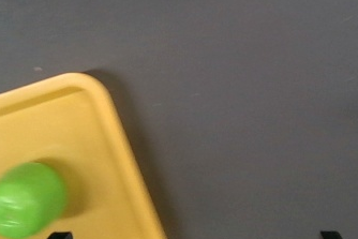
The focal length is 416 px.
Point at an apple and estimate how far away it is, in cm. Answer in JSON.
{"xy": [26, 198], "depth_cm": 40.1}
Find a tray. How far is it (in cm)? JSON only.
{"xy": [143, 206], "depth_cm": 44.4}
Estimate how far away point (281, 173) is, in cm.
46.4
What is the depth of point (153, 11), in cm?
42.8
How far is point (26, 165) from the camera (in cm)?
44.8
